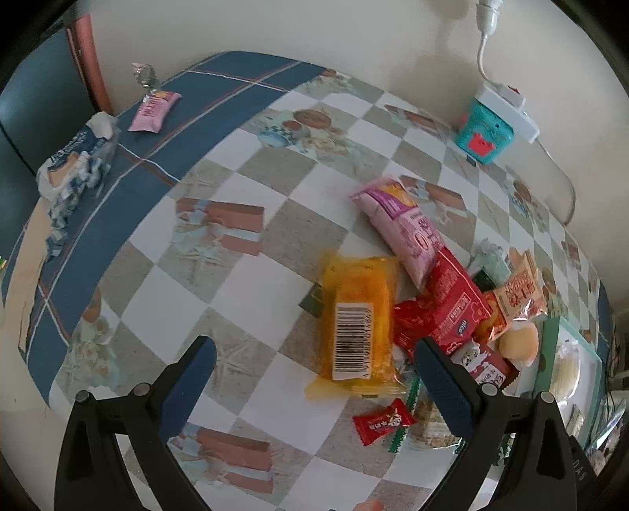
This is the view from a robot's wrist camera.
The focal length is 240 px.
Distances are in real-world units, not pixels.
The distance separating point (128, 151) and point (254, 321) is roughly 29 cm.
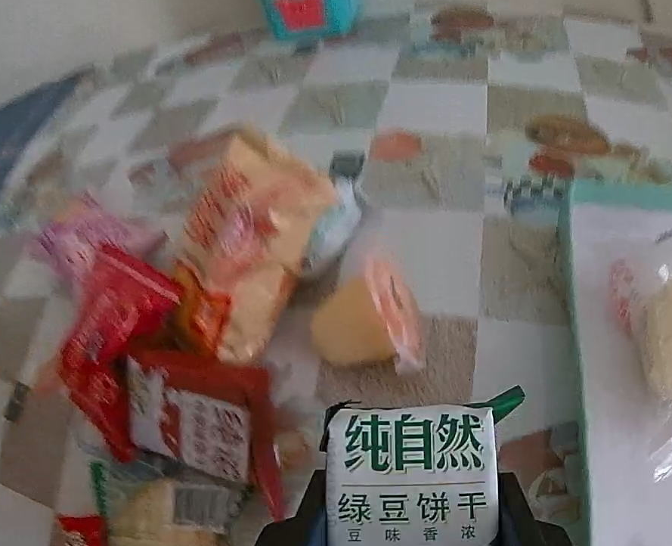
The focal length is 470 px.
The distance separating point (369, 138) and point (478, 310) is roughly 13 cm.
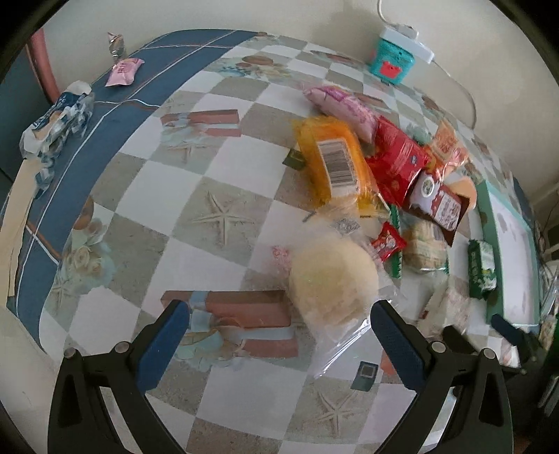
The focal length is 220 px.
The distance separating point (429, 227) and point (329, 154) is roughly 12 cm.
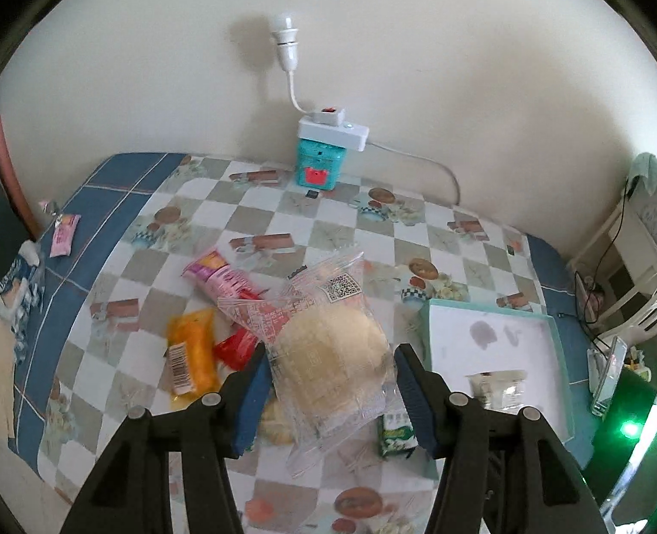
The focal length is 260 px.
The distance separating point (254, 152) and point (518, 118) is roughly 53 cm.
